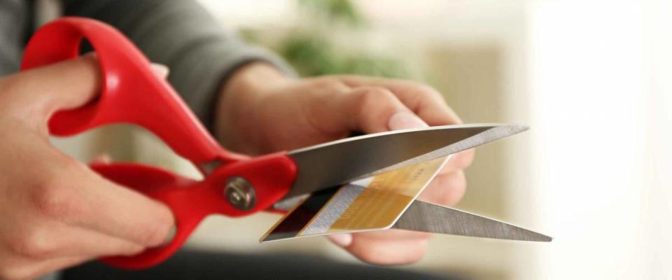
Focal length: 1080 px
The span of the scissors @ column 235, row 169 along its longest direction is 226mm.
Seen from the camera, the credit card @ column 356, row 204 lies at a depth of 380mm.
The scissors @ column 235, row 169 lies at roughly 441mm from the camera.
